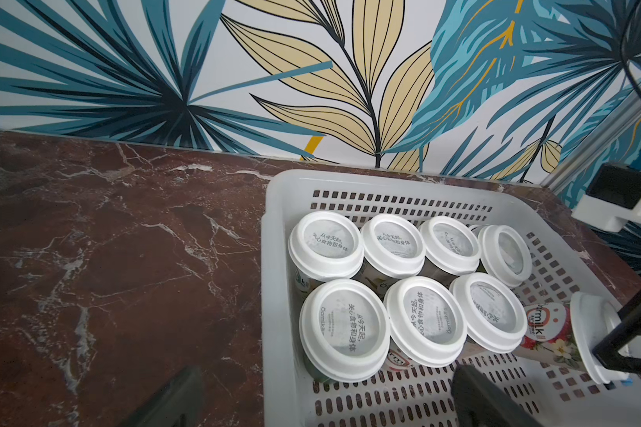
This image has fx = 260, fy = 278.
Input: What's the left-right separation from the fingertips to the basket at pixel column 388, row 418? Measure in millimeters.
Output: Roughly 56 millimeters to the right.
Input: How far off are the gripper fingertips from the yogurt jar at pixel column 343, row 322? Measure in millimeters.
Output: The gap is 115 millimeters.
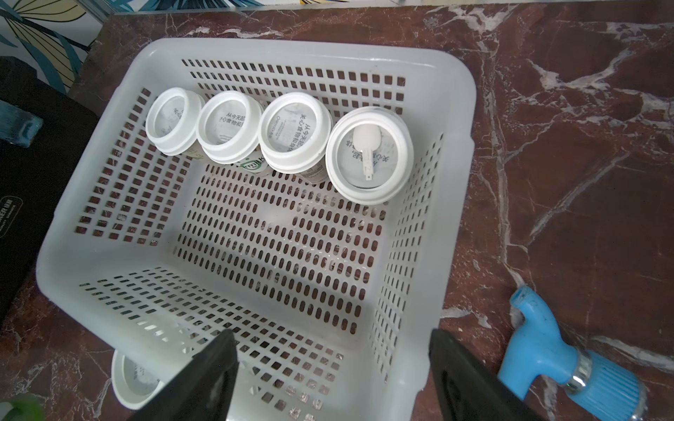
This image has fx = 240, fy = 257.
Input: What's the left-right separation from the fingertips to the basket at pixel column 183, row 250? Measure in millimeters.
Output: Roughly 194 millimeters to the left.
